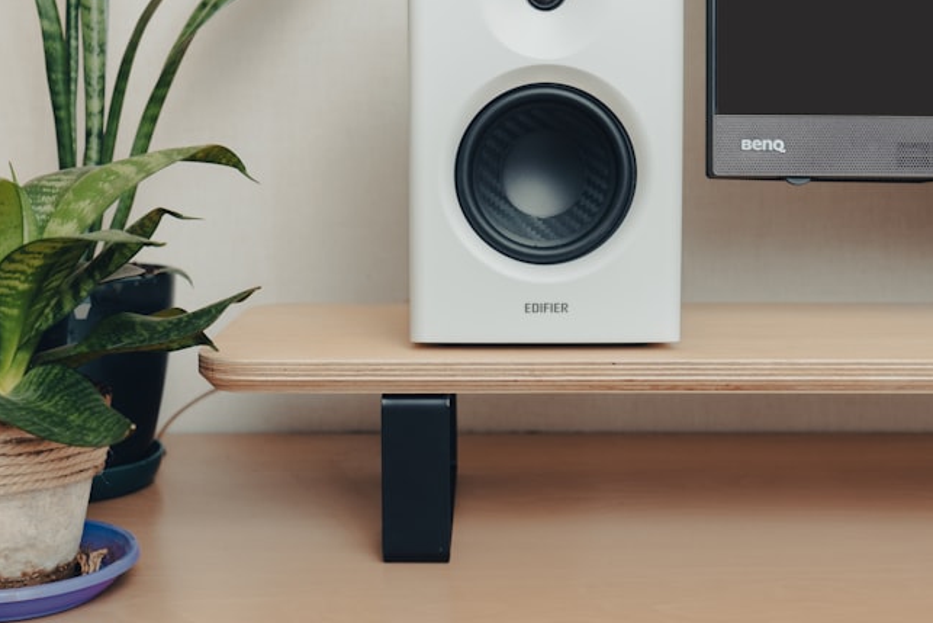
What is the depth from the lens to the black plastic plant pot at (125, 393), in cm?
77.5
